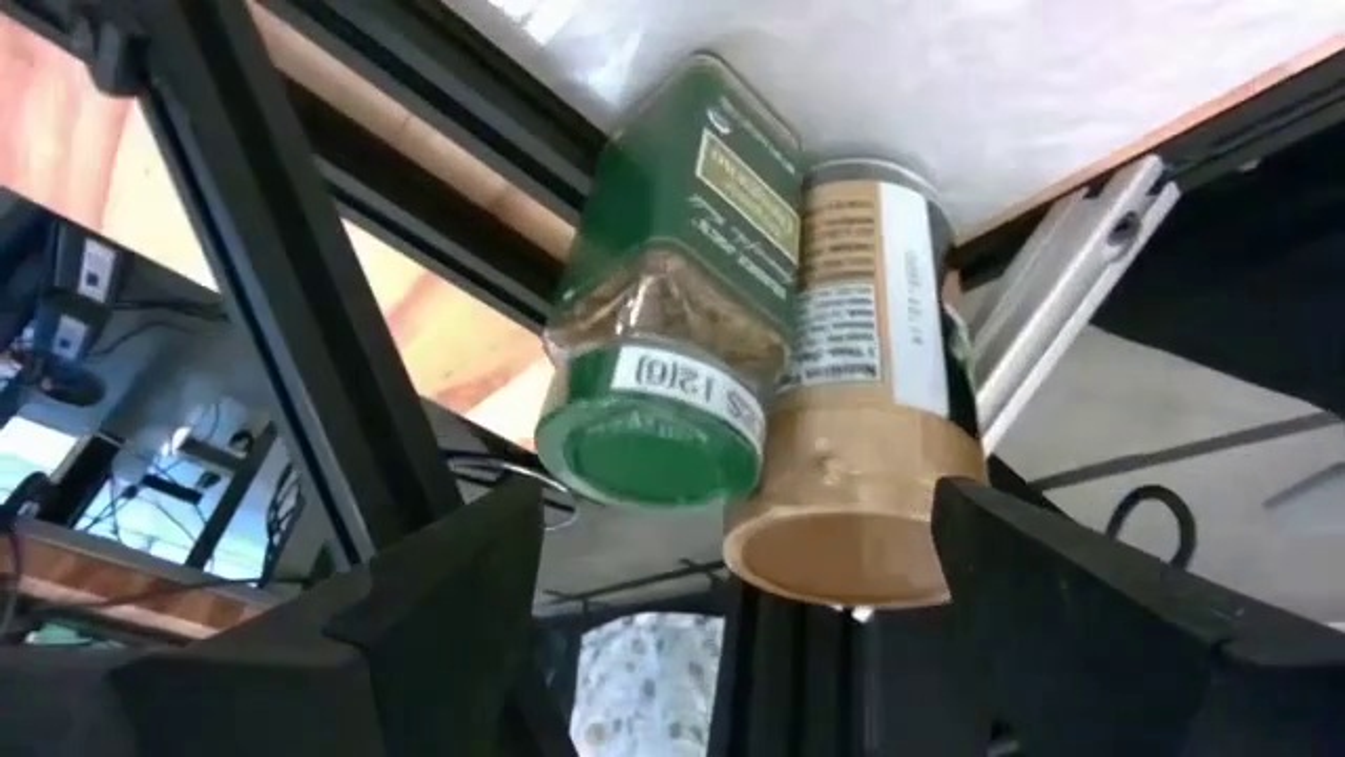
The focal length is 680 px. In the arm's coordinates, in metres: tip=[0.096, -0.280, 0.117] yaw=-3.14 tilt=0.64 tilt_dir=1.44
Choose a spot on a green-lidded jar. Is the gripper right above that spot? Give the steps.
Green-lidded jar: pixel (671, 295)
Spot straight below the gripper: (755, 245)
Error right in the picture ≈ -0.016 m
Error up in the picture ≈ 0.002 m
Picture right, in the arm's axes = (cos(yaw), sin(yaw)) = (cos(-3.14), sin(-3.14)) = (-1.000, -0.002)
Picture up, in the arm's axes = (-sin(yaw), cos(yaw)) = (0.002, -1.000)
Move = error right × picture right + error up × picture up = -0.016 × (-1.000, -0.002) + 0.002 × (0.002, -1.000) = (0.016, -0.002) m
Goal = tip + move = (0.096, -0.280) + (0.016, -0.002) = (0.112, -0.282) m
Distance to move = √(0.016² + (-0.002)²) = 0.016 m
Lined up (within 0.02 m)? 0.016 < 0.02, so yes
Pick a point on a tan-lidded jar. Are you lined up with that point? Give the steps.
Tan-lidded jar: pixel (862, 379)
Spot straight below the gripper: (755, 245)
Error right in the picture ≈ 0.025 m
Error up in the picture ≈ -0.018 m
Picture right, in the arm's axes = (cos(yaw), sin(yaw)) = (cos(-3.14), sin(-3.14)) = (-1.000, -0.002)
Picture up, in the arm's axes = (-sin(yaw), cos(yaw)) = (0.002, -1.000)
Move = error right × picture right + error up × picture up = 0.025 × (-1.000, -0.002) + (-0.018) × (0.002, -1.000) = (-0.025, 0.018) m
Goal = tip + move = (0.096, -0.280) + (-0.025, 0.018) = (0.071, -0.262) m
Distance to move = √((-0.025)² + 0.018²) = 0.031 m
Lined up (within 0.02 m)? 0.031 ≥ 0.02, so no
